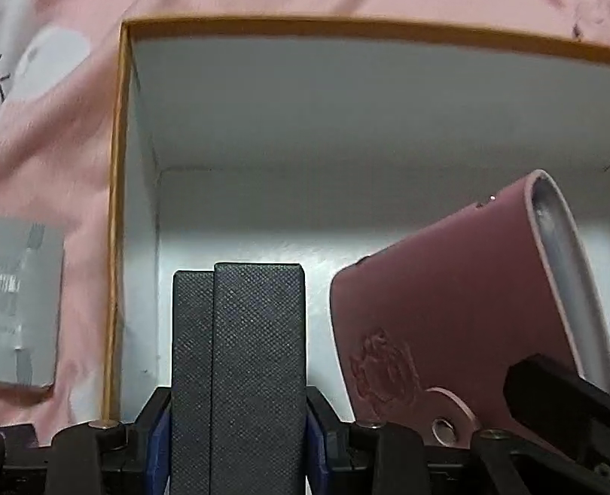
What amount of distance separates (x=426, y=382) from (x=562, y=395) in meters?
0.059

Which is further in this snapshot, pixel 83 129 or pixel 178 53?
pixel 83 129

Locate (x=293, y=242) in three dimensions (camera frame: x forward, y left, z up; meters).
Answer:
(0.302, 0.006, 0.003)

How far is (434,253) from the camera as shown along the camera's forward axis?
0.538ft

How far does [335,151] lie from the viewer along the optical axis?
318mm

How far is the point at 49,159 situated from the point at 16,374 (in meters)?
0.112

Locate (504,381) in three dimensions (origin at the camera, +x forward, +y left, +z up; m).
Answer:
(0.147, -0.056, -0.037)

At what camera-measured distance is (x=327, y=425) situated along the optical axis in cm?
11.4

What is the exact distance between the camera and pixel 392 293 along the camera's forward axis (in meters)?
0.181

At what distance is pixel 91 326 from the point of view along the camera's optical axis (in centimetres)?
25.1

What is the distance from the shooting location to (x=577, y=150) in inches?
13.32

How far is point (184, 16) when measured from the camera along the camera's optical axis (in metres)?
0.208

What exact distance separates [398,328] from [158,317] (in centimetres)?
13.4

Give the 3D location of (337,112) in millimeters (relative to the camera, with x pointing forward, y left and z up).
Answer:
(283, -17, 69)

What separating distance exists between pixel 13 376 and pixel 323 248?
17.0 cm

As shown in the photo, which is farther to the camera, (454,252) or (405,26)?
(405,26)

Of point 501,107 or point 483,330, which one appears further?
point 501,107

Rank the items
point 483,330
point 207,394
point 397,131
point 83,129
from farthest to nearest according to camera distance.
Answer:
1. point 397,131
2. point 83,129
3. point 483,330
4. point 207,394

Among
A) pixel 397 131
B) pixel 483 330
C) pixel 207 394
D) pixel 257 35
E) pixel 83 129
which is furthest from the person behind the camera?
pixel 397 131

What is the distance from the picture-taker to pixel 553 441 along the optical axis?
0.121m

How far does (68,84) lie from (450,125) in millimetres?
209

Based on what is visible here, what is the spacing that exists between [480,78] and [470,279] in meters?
0.152

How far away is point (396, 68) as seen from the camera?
0.835 ft
